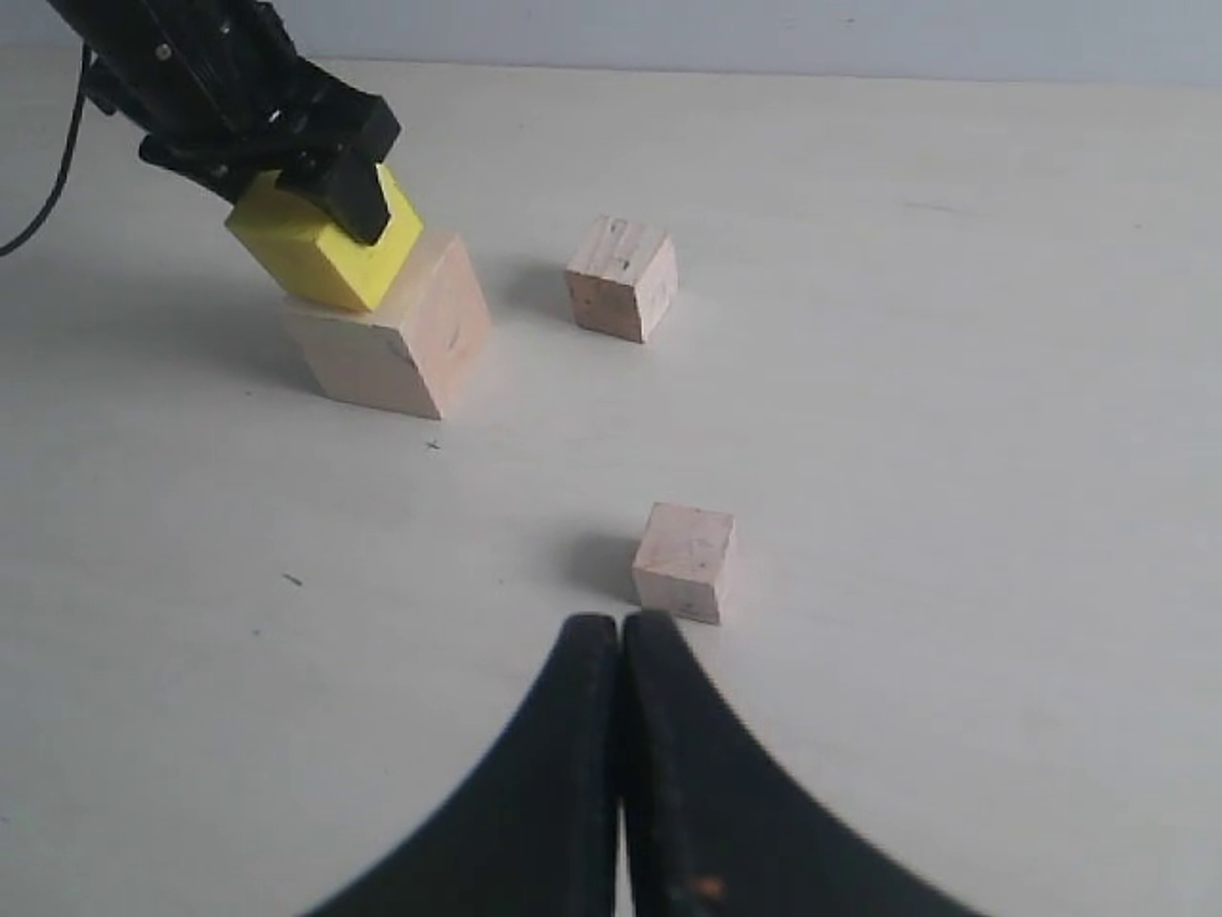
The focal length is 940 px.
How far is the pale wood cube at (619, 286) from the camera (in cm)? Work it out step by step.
Real span ≈ 6.7 cm
Edges: (608, 332), (637, 223)
Apparent span = √((637 − 608)² + (332 − 223)²) = 113 px
Depth = focal length × real span / apparent span = 940 × 6.7 / 113 = 55.7 cm
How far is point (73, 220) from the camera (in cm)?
74.7
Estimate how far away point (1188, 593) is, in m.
0.423
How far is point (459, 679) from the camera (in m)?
0.454
